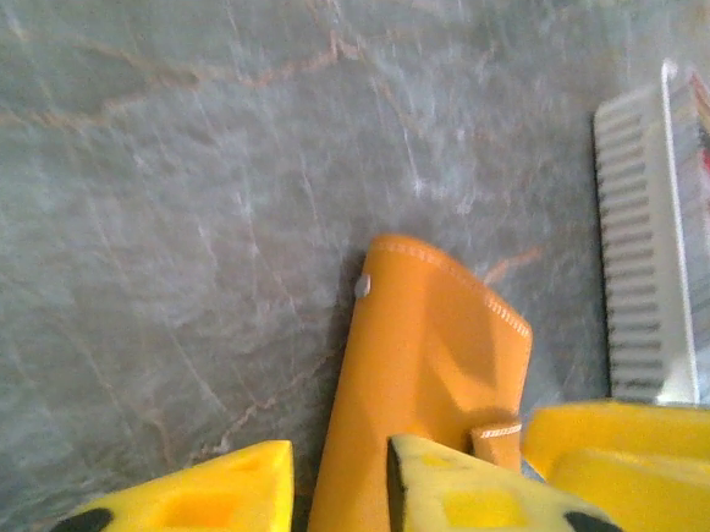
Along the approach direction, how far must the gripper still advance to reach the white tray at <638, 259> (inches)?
About 6.7 inches.
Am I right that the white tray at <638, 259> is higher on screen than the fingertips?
Yes.
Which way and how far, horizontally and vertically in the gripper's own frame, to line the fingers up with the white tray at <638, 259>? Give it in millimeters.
Right: 160 millimeters, then down: 28 millimeters.
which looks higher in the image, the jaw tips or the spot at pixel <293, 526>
The jaw tips.
